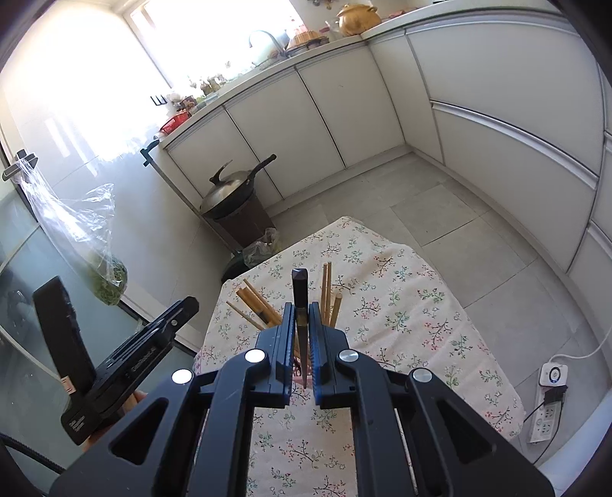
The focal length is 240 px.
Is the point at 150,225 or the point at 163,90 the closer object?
the point at 150,225

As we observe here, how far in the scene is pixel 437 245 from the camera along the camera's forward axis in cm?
76.1

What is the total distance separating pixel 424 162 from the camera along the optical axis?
3.705 feet

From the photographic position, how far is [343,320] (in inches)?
17.94

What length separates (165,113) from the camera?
1.152 meters

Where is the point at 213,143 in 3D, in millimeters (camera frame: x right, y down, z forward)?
(-463, -571, 1077)

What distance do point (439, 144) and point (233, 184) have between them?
3.116ft

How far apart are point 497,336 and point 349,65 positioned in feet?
4.197

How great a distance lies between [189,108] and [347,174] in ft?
4.070

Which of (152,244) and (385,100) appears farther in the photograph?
(385,100)

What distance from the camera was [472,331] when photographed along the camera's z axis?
0.312 metres

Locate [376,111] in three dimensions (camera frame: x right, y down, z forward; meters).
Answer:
(0.400, -0.762, 1.060)

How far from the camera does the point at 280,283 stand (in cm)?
60.4

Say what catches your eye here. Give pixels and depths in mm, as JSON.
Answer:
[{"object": "dark chopstick", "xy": [300, 306], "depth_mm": 116}]

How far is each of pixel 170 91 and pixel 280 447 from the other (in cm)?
198.7

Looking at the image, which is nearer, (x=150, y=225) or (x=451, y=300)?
(x=451, y=300)

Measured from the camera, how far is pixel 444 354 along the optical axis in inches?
12.14

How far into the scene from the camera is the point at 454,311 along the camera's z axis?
34.9 cm
